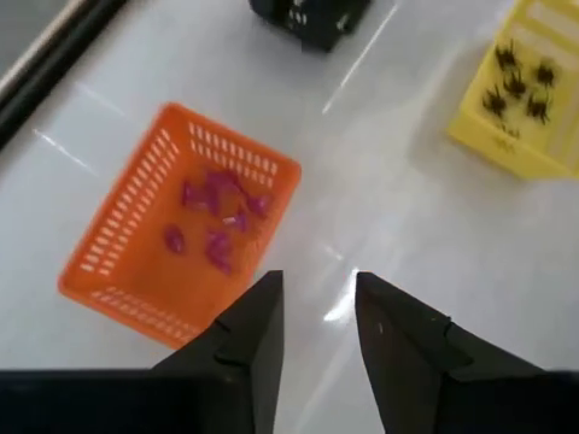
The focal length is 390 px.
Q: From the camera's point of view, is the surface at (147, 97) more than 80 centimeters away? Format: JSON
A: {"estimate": false}
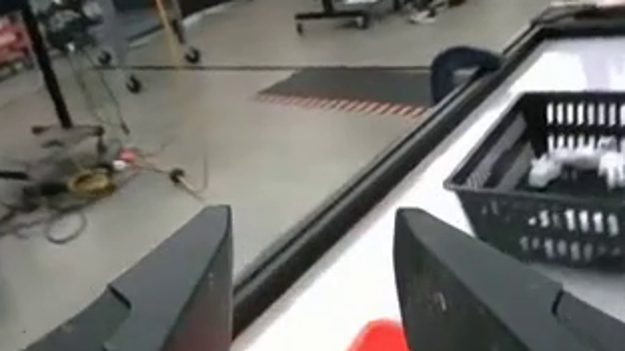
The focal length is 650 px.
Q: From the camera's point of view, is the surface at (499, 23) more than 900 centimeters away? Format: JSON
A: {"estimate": false}
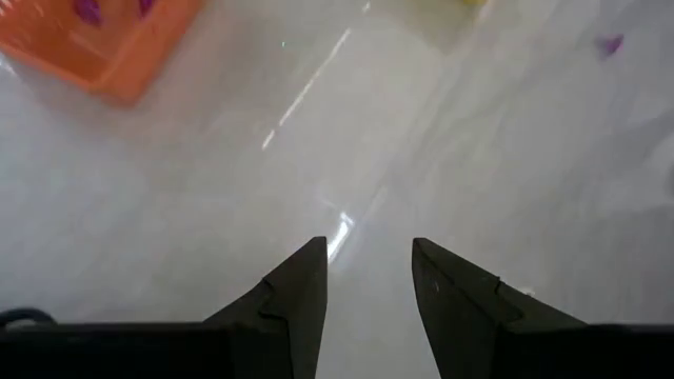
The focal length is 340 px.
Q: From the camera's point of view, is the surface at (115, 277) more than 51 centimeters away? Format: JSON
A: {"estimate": false}
